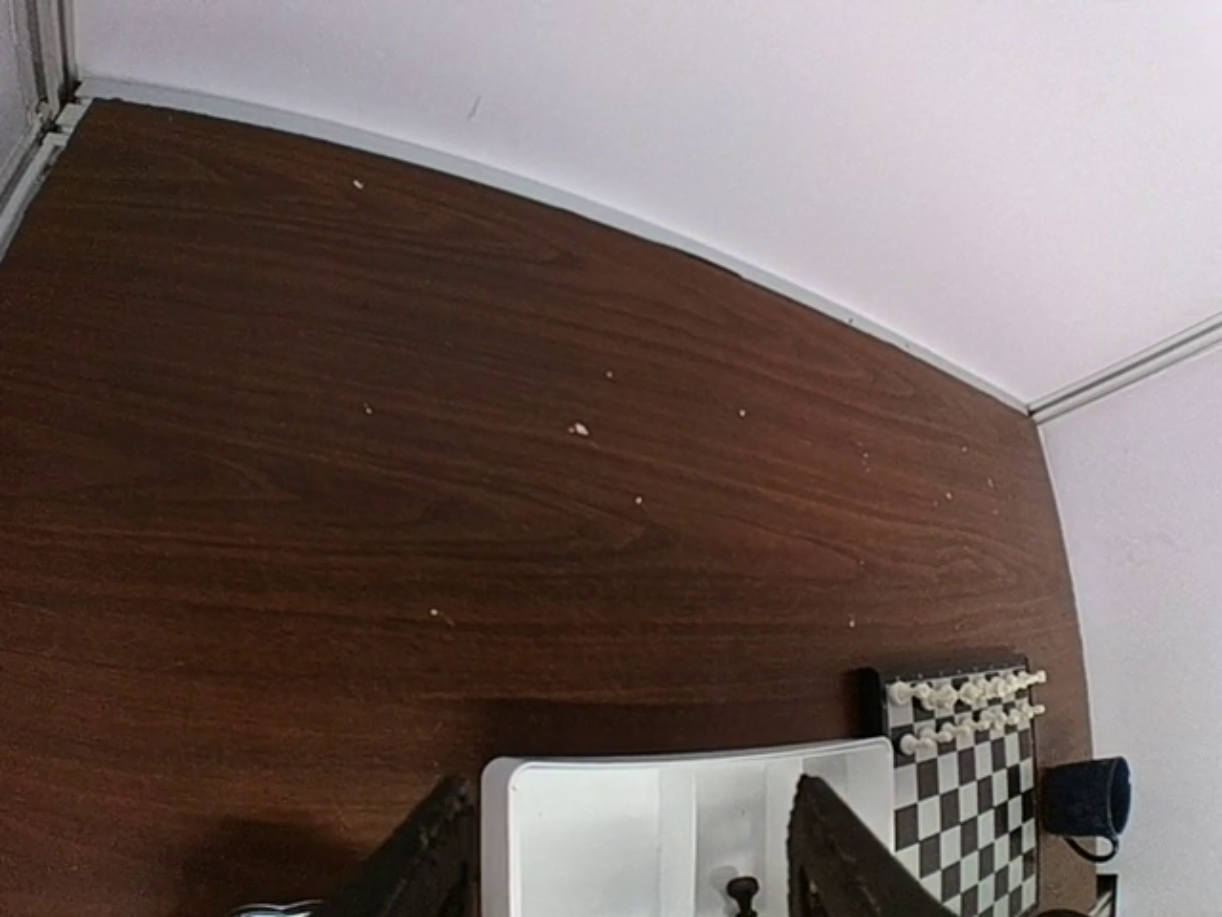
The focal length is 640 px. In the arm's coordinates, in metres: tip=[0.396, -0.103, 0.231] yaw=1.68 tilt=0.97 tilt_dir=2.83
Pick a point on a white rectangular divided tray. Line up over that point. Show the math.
White rectangular divided tray: at (592, 835)
Going straight down, the gripper lands at: (389, 760)
Gap right in the image ≈ 0.107 m
Gap up in the image ≈ -0.035 m
Image right, in the arm's axes = (cos(yaw), sin(yaw)) = (cos(1.68), sin(1.68)) = (-0.109, 0.994)
Image up, in the arm's axes = (-sin(yaw), cos(yaw)) = (-0.994, -0.109)
Move = gap right × image right + gap up × image up = 0.107 × (-0.109, 0.994) + (-0.035) × (-0.994, -0.109) = (0.023, 0.110) m
Goal = tip + move = (0.396, -0.103) + (0.023, 0.110) = (0.419, 0.007) m
Length of the move = √(0.023² + 0.110²) = 0.112 m
Lined up already (within 0.02 m)? 0.112 ≥ 0.02, so no
